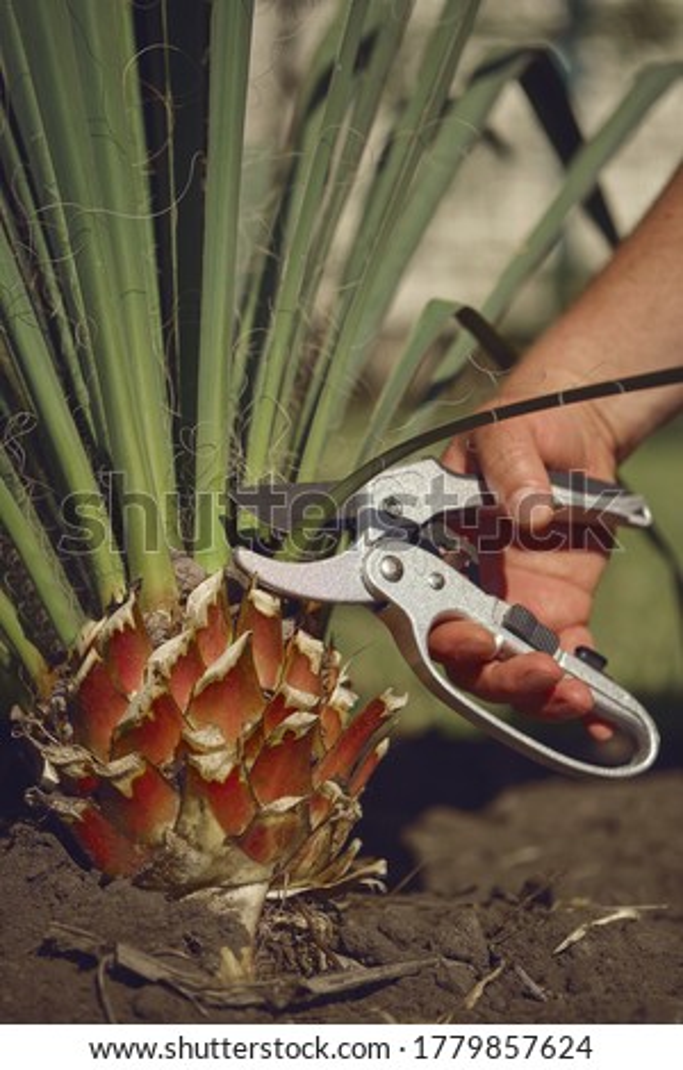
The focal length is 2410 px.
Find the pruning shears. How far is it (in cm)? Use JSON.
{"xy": [445, 586], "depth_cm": 101.0}
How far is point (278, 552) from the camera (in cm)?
98.5
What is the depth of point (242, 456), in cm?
101.3
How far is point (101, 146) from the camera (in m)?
0.929
